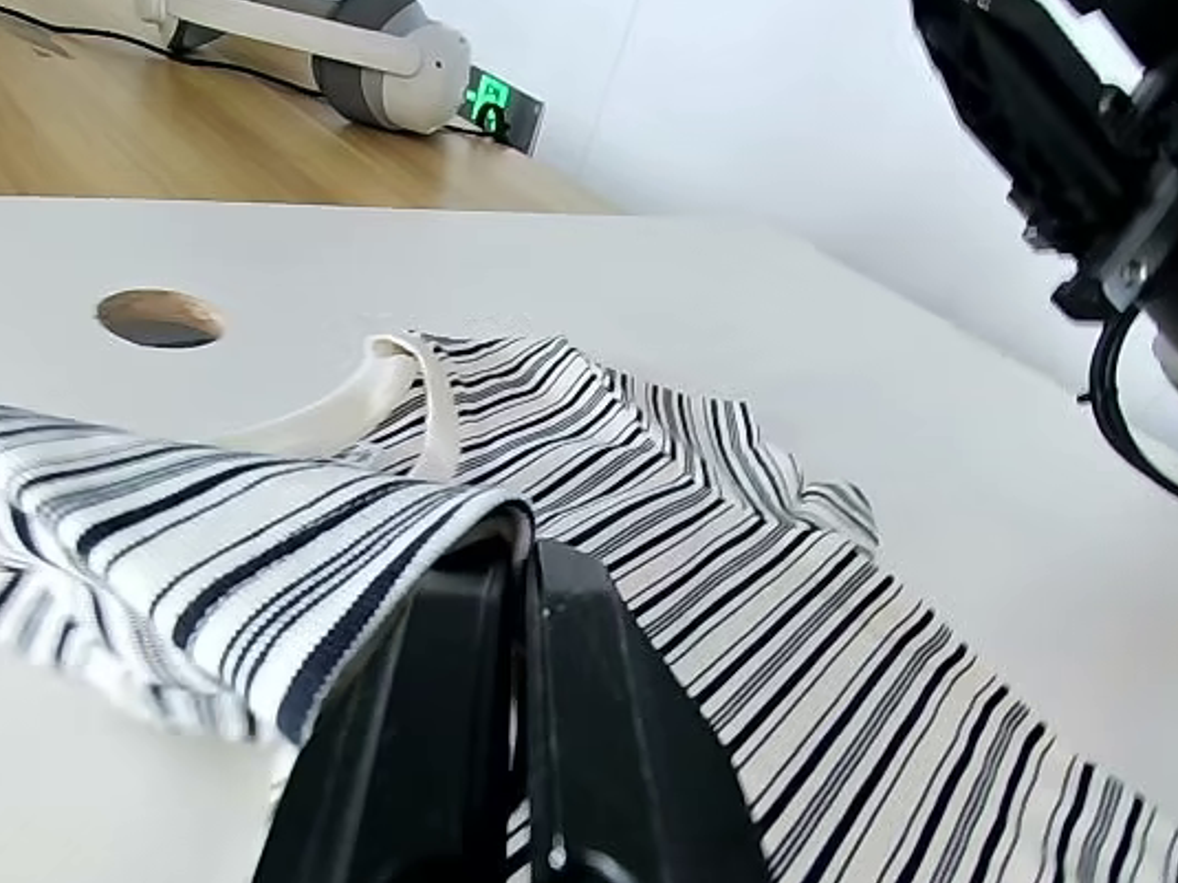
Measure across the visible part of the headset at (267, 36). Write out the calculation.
Physical size ≈ 26.6 cm
Endpoints: (149, 22), (471, 62)
Apparent size = sqrt((471 - 149)^2 + (62 - 22)^2) = 324 px
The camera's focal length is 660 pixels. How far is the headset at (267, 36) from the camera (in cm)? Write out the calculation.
Depth = focal length * physical size / apparent size = 660 * 26.6 / 324 = 54.2 cm
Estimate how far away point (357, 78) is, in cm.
56.5
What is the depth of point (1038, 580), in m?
0.351
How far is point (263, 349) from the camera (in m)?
0.286
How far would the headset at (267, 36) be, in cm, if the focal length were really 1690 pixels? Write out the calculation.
Depth = focal length * physical size / apparent size = 1690 * 26.6 / 324 = 138.7 cm
